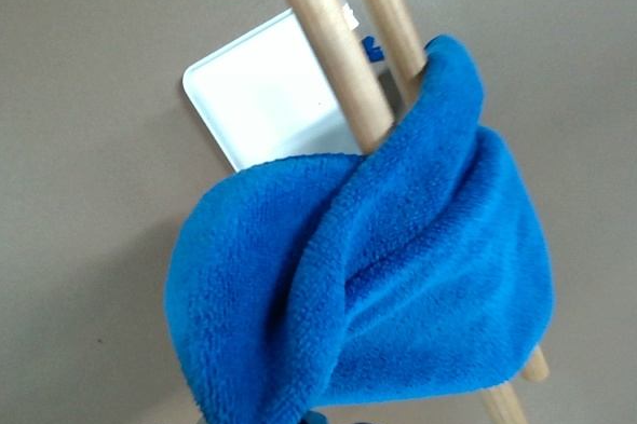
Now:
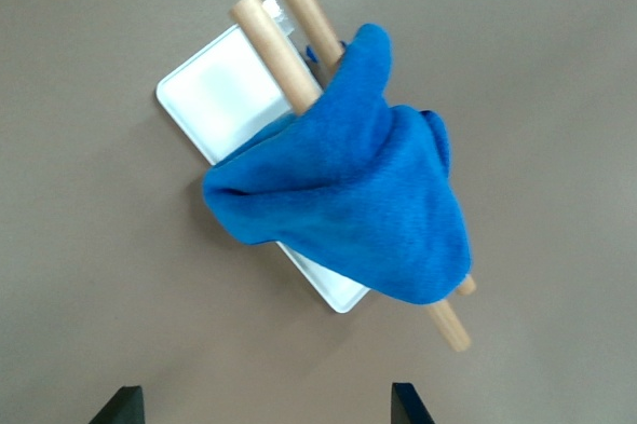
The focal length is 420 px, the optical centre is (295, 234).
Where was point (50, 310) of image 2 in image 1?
[23, 321]
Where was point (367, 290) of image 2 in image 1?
hidden
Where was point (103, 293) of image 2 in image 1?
[88, 310]
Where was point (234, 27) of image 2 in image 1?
[288, 13]
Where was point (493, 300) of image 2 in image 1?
[555, 376]
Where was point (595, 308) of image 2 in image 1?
out of view
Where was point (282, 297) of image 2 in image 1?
hidden
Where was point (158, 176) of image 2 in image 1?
[172, 180]
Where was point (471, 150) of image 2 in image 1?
[552, 194]
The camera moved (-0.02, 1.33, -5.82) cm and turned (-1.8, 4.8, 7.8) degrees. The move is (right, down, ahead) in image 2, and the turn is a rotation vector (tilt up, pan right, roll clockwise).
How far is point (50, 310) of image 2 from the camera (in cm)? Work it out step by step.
In image 1: (23, 321)
Lens distortion: small
Without the rotation = (23, 321) rotated by (1.8, -4.8, -7.8) degrees = (-13, 352)
Disparity in x = -13 - 50 = -63 px
Pixels from centre = -13 - 295 = -308 px
Depth = (focal length * move right - pixels from centre * move ahead) / disparity = (420 * (-0.02) - (-308) * (-5.82)) / (-63) = (-8.4 - 1792.56) / (-63) = -1800.96 / (-63) = 28.6 cm
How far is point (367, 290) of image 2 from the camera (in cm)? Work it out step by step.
In image 1: hidden, so can't triangulate
Depth ~ 38.0 cm
